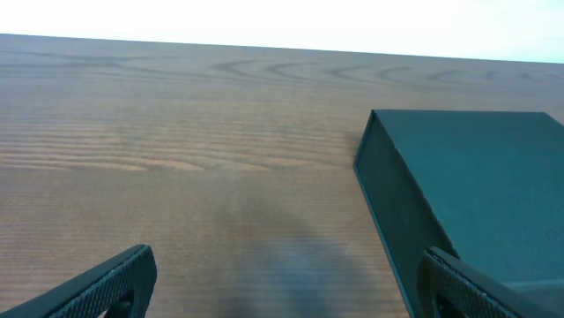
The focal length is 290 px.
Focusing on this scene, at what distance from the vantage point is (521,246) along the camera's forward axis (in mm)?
181

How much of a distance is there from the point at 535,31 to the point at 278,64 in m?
0.57

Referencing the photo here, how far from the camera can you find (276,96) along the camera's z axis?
44.5 cm

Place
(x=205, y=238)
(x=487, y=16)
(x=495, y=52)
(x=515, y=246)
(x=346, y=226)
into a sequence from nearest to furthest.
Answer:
(x=515, y=246) → (x=205, y=238) → (x=346, y=226) → (x=487, y=16) → (x=495, y=52)

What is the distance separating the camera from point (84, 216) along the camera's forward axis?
0.26 meters

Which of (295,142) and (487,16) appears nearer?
(295,142)

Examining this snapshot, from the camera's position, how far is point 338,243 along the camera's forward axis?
0.27m

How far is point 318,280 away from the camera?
0.24 meters

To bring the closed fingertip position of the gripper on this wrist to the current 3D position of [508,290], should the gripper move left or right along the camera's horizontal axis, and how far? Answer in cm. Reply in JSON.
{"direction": "right", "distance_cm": 5.3}

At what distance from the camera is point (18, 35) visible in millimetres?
522

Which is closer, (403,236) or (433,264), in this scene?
(433,264)

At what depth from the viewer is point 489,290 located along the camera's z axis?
0.213 feet

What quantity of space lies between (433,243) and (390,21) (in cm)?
52.0

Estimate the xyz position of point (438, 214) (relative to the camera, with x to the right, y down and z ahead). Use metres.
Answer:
(0.106, 0.038, 0.196)

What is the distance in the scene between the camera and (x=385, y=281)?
244 millimetres

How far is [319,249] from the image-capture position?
0.852 ft

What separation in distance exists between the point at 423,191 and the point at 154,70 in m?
0.45

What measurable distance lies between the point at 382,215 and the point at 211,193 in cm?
17.1

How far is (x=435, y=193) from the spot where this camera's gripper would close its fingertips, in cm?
16.0

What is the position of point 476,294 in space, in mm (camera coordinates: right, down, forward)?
(45, 32, 67)

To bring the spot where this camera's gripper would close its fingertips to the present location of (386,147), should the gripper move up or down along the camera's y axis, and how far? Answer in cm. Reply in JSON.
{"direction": "up", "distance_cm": 4.5}

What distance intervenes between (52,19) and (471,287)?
0.71 m

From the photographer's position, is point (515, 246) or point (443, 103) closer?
point (515, 246)

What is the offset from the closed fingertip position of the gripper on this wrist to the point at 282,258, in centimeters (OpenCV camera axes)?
(0.0, 5.3, 15.6)

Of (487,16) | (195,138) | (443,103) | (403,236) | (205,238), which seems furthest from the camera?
(487,16)

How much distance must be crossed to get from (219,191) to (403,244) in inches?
7.10

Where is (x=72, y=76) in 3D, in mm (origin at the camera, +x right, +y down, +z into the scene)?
(-325, -127, 435)
